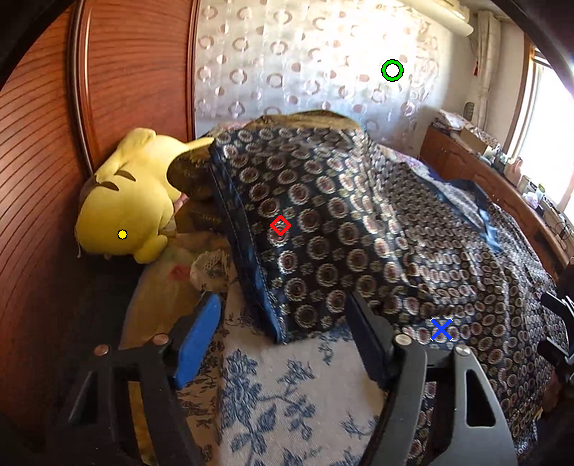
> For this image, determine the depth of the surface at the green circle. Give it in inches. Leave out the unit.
52.1
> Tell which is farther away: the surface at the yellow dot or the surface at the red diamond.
surface at the yellow dot
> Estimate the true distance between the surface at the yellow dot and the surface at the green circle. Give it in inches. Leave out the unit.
85.8
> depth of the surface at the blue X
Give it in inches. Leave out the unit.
5.3
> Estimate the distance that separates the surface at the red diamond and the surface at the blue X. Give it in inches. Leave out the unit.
6.0
